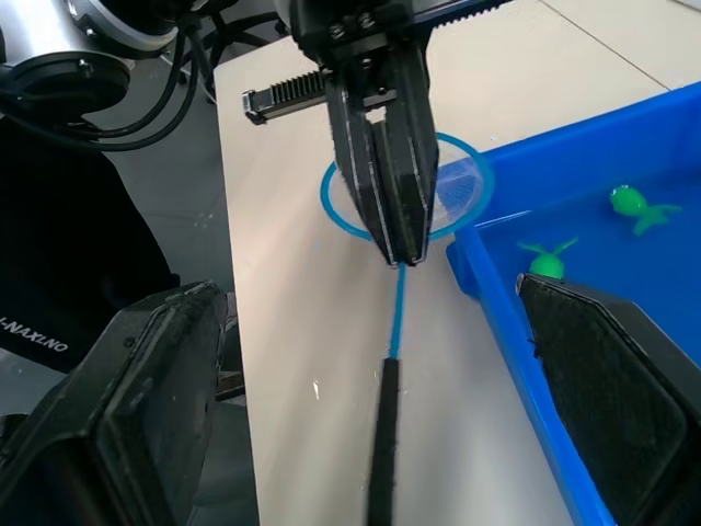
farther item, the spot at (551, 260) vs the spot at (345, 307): The spot at (345, 307)
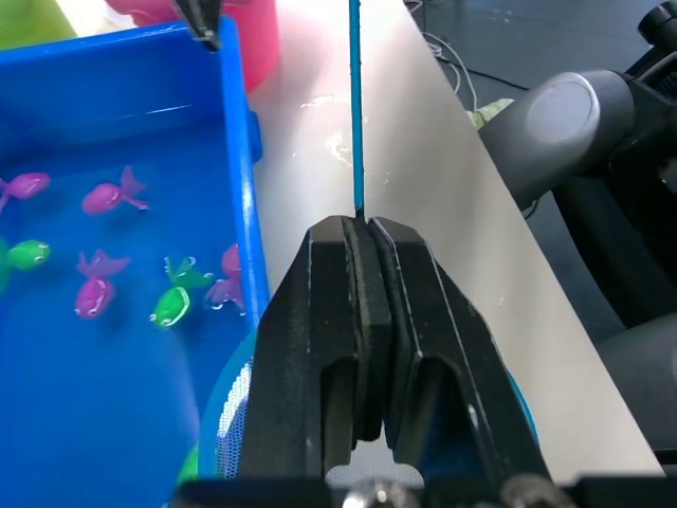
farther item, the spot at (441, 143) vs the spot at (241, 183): The spot at (441, 143)
